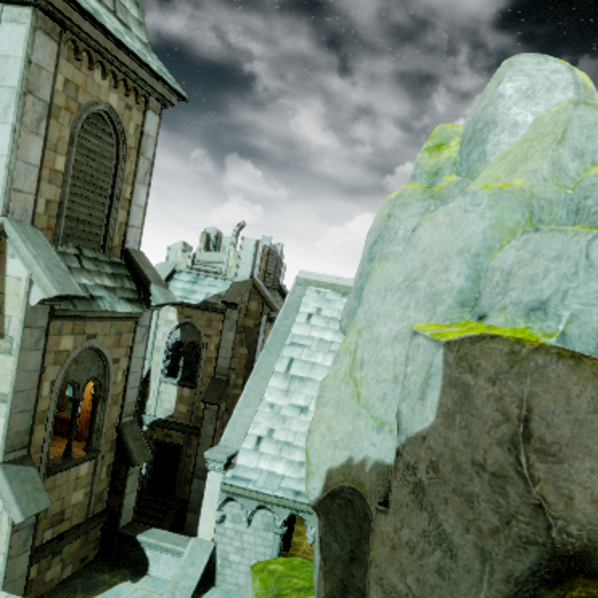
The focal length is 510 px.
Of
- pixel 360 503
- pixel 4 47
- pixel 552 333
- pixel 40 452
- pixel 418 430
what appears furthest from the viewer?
pixel 40 452

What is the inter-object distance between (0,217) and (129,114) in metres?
5.01

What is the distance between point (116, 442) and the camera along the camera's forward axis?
50.3ft

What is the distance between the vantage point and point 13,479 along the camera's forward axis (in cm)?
1142

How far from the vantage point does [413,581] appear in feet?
14.6

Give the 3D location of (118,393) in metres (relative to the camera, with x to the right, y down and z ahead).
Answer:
(-5.06, 2.74, 15.10)

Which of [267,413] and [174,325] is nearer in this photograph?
[267,413]

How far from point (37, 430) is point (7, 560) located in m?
2.74

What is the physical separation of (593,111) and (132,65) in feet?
39.3

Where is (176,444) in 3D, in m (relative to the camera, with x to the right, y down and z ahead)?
(-5.90, 7.22, 25.55)

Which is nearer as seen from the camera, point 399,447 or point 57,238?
point 399,447

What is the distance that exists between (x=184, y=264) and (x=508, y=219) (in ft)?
74.0

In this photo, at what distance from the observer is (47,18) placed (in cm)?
1193

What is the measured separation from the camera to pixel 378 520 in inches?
199

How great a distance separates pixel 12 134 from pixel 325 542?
34.2ft

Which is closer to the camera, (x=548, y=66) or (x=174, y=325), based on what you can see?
(x=548, y=66)

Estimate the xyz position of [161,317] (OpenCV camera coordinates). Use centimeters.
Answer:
(-661, 102, 2611)

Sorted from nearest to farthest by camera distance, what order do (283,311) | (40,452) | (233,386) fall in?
(40,452), (283,311), (233,386)

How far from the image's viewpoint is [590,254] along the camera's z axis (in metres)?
4.22

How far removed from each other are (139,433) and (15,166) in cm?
813

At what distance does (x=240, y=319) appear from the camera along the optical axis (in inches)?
994

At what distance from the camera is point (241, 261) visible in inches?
1018

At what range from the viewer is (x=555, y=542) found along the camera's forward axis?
3.50 m
